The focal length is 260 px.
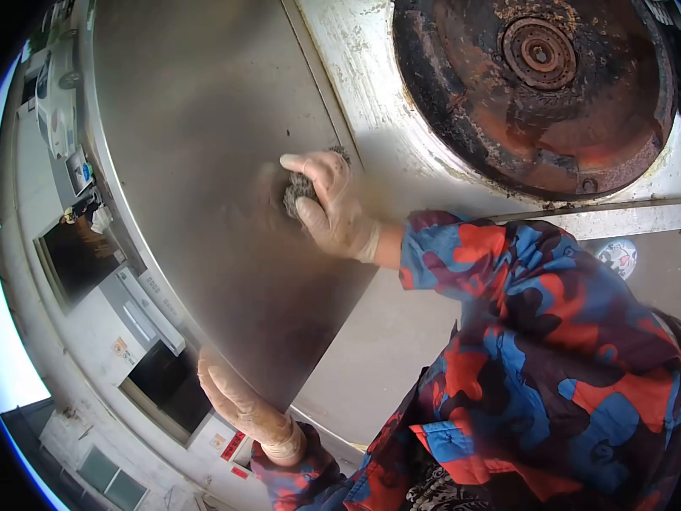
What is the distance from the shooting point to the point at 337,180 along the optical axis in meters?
0.259

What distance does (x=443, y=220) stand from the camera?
30.0 centimetres

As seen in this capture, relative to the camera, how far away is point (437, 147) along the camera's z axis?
1.135 feet

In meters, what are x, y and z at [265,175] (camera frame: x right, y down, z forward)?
(-0.081, -0.084, 0.262)

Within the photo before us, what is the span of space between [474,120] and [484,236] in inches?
5.32

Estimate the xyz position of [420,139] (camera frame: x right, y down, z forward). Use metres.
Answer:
(0.118, -0.176, 0.351)

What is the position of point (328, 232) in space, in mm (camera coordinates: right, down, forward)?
(-12, -23, 264)

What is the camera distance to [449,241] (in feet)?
0.901

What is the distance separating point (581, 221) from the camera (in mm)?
250

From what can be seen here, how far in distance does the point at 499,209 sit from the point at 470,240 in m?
0.146

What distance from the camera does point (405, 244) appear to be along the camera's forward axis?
28.2 cm

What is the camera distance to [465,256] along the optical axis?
0.255 metres

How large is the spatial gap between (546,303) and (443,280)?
4.74 inches

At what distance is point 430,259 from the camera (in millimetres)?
280

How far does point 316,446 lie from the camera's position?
28.4 centimetres
